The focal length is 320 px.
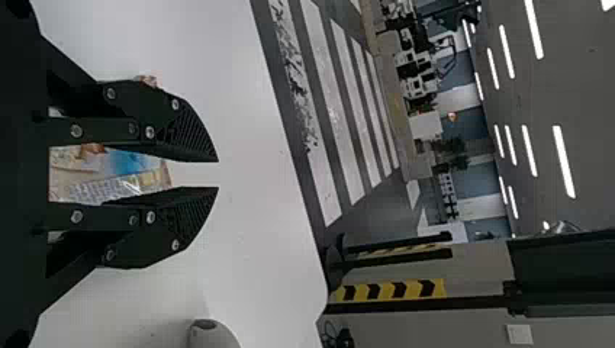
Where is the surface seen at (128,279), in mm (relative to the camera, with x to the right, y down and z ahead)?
(-175, 101, 296)

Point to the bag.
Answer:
(109, 174)

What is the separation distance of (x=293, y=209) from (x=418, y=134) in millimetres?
8407

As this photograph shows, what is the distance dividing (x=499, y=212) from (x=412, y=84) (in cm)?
842.3

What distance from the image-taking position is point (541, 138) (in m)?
6.227

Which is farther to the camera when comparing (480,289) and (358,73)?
(358,73)

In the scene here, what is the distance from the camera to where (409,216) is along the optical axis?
6095 mm

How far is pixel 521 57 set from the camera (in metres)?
6.298

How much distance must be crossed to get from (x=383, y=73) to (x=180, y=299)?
6.852m

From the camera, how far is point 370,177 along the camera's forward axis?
4069mm

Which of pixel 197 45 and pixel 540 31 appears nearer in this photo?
pixel 197 45

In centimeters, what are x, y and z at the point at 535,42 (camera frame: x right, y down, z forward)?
(372.3, -216.8, 520.1)

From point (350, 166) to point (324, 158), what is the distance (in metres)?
0.685

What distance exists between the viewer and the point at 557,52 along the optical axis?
453.9 centimetres

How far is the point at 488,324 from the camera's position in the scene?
2.002 metres

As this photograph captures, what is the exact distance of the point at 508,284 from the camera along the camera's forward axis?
4.329 ft

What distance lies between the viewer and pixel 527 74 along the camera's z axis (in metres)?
6.202

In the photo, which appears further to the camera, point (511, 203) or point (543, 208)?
point (511, 203)
